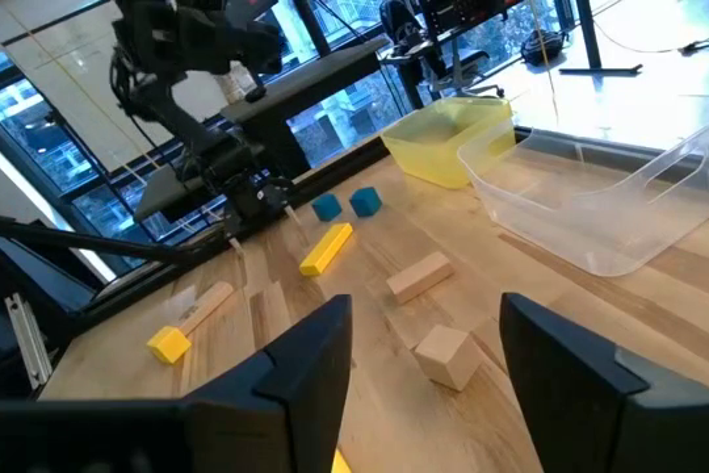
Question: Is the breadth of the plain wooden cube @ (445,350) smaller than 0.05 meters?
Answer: Yes

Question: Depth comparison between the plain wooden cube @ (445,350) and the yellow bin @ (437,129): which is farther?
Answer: The yellow bin

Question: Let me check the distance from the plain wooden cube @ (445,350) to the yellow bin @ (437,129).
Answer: 51.6 centimeters

